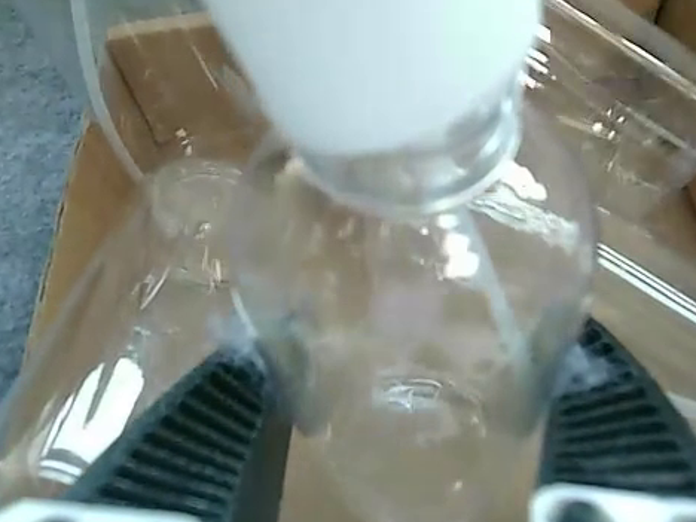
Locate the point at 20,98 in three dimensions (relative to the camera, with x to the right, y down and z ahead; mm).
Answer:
(-107, -53, 218)

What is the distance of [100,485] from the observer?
0.085m

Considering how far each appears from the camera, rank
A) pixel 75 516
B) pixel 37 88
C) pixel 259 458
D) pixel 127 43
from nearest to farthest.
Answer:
pixel 75 516 → pixel 259 458 → pixel 127 43 → pixel 37 88

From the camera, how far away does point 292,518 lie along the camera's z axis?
14.4 centimetres

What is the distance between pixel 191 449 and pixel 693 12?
0.150 meters

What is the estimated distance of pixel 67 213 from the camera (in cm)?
14.6

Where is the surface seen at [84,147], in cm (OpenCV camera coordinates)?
(-6.3, -2.7, 15.8)

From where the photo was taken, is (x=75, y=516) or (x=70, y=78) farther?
(x=70, y=78)

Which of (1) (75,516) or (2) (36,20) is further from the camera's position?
(2) (36,20)

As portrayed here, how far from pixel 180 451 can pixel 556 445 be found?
0.167 feet

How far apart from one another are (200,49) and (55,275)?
75 mm

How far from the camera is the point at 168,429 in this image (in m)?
0.097

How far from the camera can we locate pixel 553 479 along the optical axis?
0.279 feet

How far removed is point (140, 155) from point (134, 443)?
0.115 m

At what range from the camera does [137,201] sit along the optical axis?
0.590 feet

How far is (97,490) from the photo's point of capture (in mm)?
85

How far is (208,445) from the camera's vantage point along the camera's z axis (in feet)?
0.319
